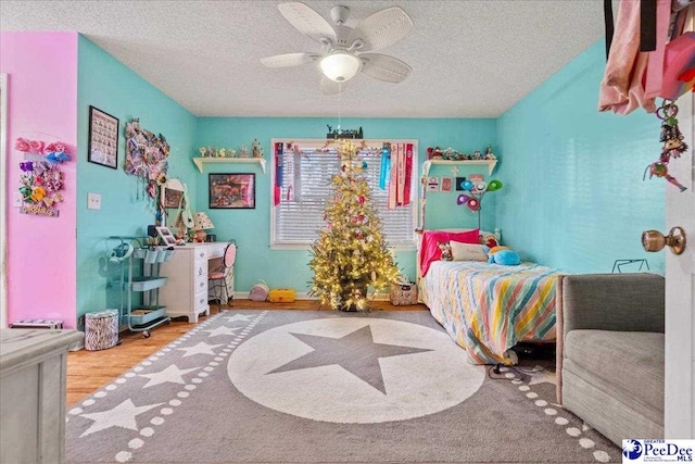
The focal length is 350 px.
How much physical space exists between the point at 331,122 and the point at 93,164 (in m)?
2.75

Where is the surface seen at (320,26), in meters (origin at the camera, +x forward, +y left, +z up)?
(2.06, 0.16, 1.20)

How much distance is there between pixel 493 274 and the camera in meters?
2.79

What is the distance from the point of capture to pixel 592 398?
64.2 inches

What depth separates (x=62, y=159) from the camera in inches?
106

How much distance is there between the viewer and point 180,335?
3.14m

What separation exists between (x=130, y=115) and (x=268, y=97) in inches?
54.8

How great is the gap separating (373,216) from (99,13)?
2907 mm

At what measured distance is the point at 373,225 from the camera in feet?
13.2

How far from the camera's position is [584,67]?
2.87 meters

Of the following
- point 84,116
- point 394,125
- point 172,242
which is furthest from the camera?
point 394,125

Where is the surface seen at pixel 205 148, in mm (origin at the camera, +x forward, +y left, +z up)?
(4668, 1880, 1109)

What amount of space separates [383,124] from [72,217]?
3543 millimetres

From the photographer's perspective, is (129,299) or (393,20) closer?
(393,20)

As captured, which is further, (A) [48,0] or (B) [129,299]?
(B) [129,299]

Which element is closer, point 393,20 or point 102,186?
point 393,20

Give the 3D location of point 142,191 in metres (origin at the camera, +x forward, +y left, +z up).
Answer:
(3.61, 2.10, 0.41)

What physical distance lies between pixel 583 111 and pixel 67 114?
4108 mm

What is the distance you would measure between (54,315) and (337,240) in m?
2.54

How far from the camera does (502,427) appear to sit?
5.54ft

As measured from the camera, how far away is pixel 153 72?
3.39 metres

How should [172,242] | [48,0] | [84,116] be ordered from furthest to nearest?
[172,242] → [84,116] → [48,0]

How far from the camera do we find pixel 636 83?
815mm
